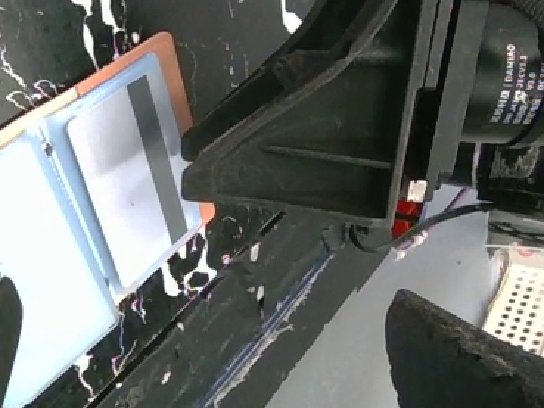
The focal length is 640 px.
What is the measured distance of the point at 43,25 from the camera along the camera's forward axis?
235mm

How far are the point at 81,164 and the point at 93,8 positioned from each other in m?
0.064

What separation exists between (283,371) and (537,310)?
586 mm

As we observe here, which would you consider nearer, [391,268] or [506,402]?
[506,402]

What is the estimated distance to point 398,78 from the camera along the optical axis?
0.231 metres

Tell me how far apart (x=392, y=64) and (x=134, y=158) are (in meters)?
0.116

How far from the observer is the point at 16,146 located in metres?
0.227

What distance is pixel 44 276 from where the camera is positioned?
245 mm

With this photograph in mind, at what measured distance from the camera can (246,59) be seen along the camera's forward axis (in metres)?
0.349

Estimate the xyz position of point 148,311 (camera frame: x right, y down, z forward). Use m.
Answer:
(-0.063, 0.055, 0.319)

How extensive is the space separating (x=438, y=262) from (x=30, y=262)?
0.541 meters

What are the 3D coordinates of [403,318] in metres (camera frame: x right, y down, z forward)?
(0.027, 0.024, 0.134)

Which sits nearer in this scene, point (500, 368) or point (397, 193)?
point (500, 368)

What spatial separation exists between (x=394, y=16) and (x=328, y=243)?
0.269 metres

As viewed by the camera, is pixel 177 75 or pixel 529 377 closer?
pixel 529 377

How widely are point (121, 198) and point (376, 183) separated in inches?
4.28

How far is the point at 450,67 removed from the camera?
0.755 feet

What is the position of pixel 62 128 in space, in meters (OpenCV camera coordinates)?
(-0.082, -0.030, 0.243)

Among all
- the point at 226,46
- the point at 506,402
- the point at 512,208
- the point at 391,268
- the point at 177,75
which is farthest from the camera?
the point at 391,268

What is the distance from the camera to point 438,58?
0.726 feet

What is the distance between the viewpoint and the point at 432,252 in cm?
68.6

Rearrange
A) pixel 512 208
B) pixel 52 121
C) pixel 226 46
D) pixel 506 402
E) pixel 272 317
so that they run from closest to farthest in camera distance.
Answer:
pixel 506 402
pixel 52 121
pixel 226 46
pixel 272 317
pixel 512 208

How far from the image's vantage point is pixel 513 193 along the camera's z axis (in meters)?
0.504
